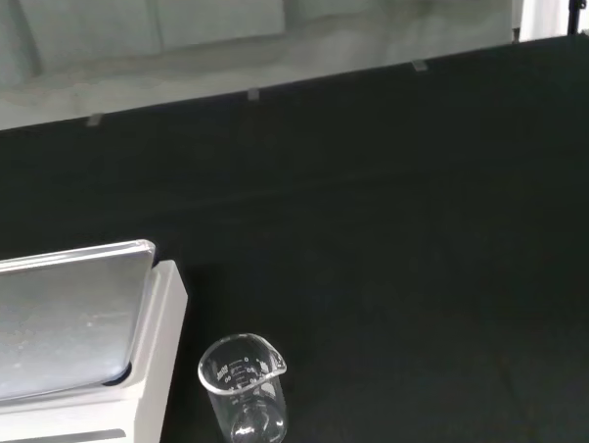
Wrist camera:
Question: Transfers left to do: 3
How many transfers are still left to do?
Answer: 3 transfers

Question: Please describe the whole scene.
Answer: A clear, empty-looking glass beaker with white markings stands on a black-covered table. To its left is a white scale with a shiny metal plate, partly cut off by the edge of the photo. Beyond the table is a greyish cloth or curtain-like backdrop.

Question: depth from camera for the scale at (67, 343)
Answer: 46 centimeters.

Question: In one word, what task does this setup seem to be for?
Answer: Weighing

